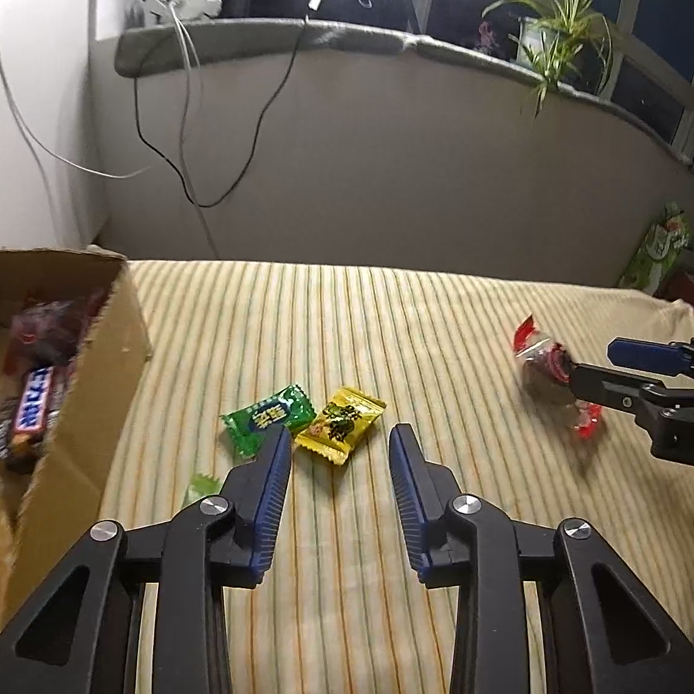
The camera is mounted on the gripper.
Between the potted plant at pixel 548,48 and the yellow candy at pixel 332,435, the one that comes first in depth is the yellow candy.
In reality, the yellow candy at pixel 332,435 is one inch wide.
The photo places the green candy at pixel 288,408 at a depth of seven inches.
